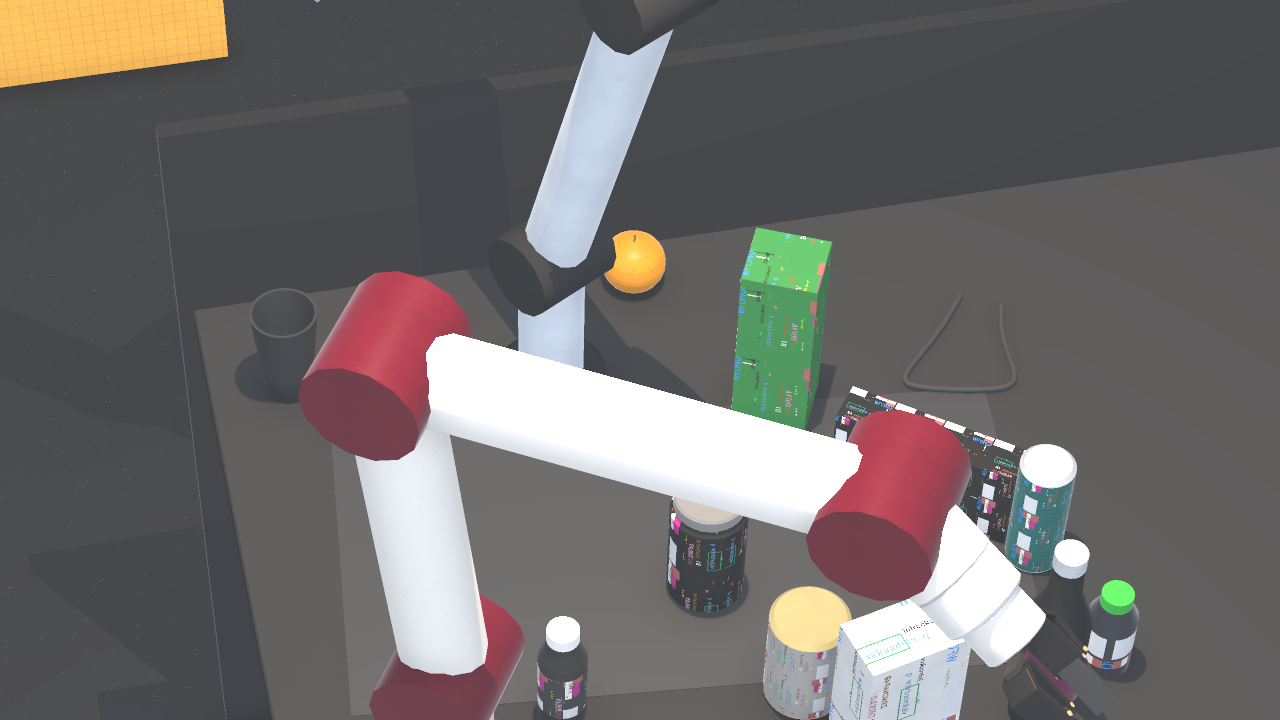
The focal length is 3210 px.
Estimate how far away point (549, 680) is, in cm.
286.4
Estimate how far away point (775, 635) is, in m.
2.858
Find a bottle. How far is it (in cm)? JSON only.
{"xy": [1112, 629], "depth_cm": 291.5}
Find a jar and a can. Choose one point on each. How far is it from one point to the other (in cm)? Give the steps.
Jar: pixel (705, 555), depth ≈ 293.6 cm
Can: pixel (803, 651), depth ≈ 284.7 cm
Offset across the image ≈ 11.6 cm
Depth offset = 293.6 - 284.7 = 8.9 cm
Total distance = sqrt(offset across the image^2 + depth offset^2) = sqrt(11.6^2 + 8.9^2) = 14.6 cm
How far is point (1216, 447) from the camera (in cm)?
316.0
